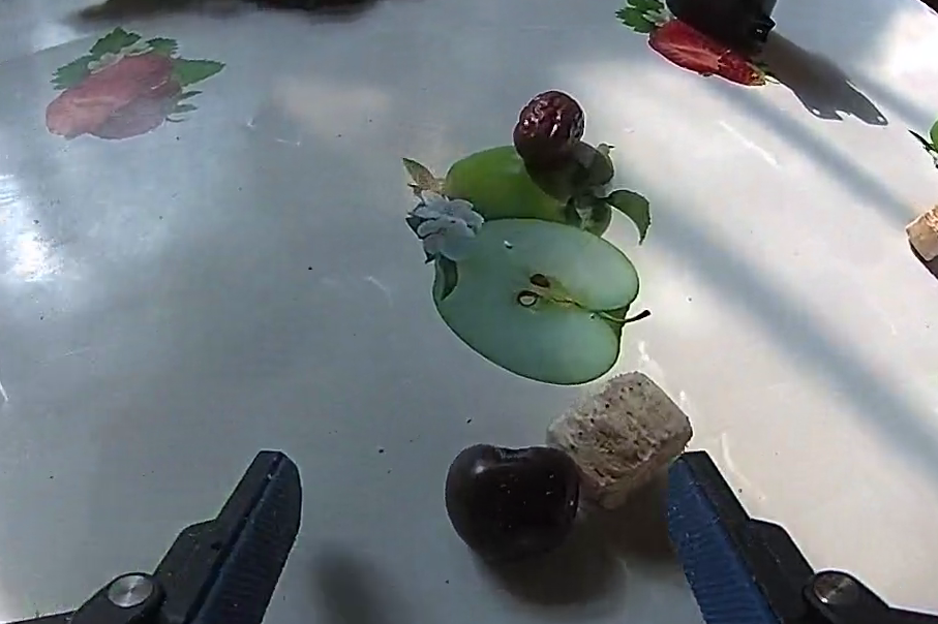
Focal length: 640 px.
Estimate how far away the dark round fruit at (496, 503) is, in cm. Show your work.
Real span ≈ 2.6 cm
Edge pixels: (446, 503), (577, 503)
Span in pixels = 577 - 446 = 131 px
Distance from the camera = focal length · real span / span in pixels = 640 · 2.6 / 131 = 12.7 cm
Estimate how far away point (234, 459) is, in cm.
13.5
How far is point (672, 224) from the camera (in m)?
0.201
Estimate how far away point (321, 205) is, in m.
0.187
